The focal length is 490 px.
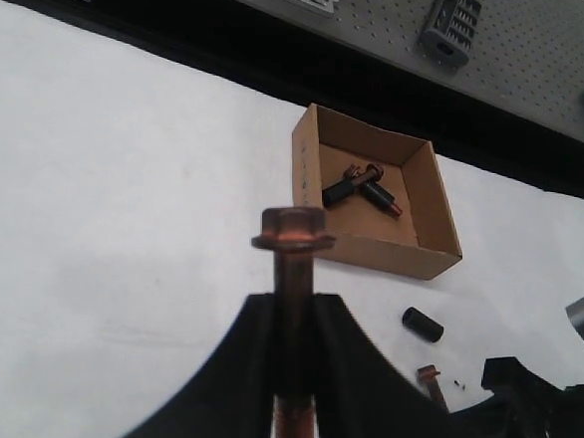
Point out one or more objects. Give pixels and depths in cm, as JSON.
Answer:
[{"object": "held bolt", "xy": [291, 232], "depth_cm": 11.0}]

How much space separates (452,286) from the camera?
0.505 metres

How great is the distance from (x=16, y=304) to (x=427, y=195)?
37.8cm

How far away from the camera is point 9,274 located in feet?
1.075

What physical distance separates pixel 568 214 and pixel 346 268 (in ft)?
1.285

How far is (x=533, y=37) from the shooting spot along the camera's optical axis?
31.41 inches

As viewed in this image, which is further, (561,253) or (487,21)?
(487,21)

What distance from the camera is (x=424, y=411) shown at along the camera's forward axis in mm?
72

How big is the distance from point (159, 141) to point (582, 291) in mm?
511

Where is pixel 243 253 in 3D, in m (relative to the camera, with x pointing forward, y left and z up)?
(0.415, 0.041, -0.029)

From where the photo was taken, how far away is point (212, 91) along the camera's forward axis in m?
0.500

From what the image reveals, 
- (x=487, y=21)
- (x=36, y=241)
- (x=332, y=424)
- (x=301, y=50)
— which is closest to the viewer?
(x=332, y=424)

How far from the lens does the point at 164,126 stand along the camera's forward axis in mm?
449

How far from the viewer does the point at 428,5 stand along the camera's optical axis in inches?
27.12

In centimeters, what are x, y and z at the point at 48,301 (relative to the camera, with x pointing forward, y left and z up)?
(33.0, 16.1, -5.4)

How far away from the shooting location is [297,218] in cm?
11.1

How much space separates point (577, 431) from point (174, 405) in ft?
0.896

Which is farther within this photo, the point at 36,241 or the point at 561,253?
the point at 561,253
